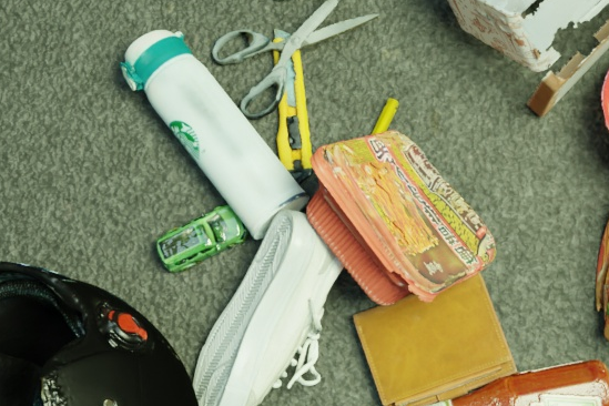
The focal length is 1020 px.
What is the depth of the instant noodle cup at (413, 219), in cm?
92.7
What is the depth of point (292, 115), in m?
1.004
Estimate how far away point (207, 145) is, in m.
0.949
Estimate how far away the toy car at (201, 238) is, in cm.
99.0
